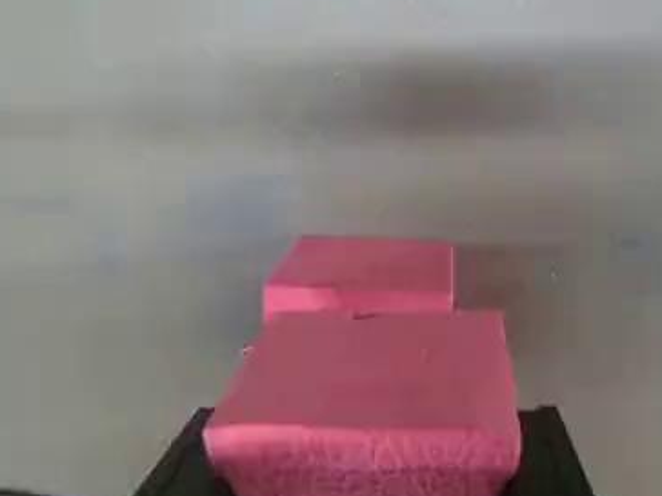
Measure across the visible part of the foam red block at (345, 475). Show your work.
Physical size ≈ 4.8 cm
Endpoints: (222, 475), (511, 475)
Size in pixels = 511 − 222 = 289 px
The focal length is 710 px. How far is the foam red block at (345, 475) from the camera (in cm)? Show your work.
Depth = focal length × physical size / size in pixels = 710 × 4.8 / 289 = 11.8 cm
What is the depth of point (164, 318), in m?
0.29
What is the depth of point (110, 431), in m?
0.31
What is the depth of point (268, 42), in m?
0.27
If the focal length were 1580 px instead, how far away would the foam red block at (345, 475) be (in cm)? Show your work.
Depth = focal length × physical size / size in pixels = 1580 × 4.8 / 289 = 26.2 cm
